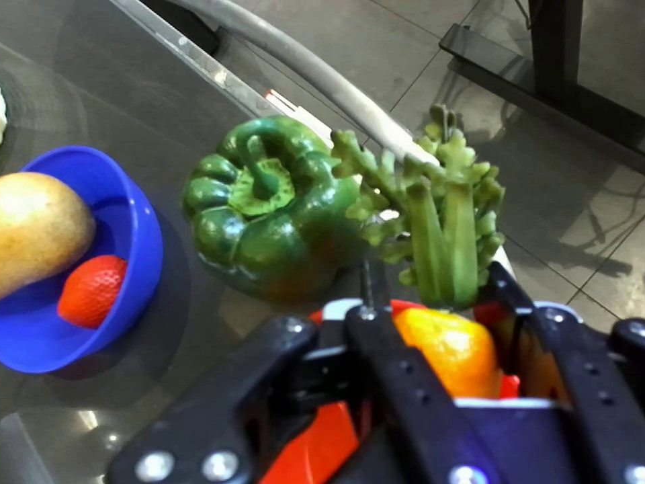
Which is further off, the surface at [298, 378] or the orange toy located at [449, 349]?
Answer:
The orange toy located at [449, 349] is the more distant one.
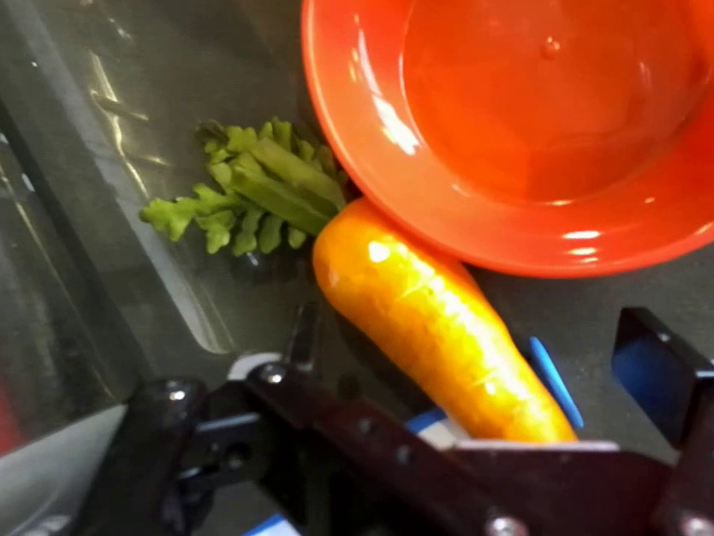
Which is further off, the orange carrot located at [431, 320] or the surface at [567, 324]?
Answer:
The surface at [567, 324] is the more distant one.
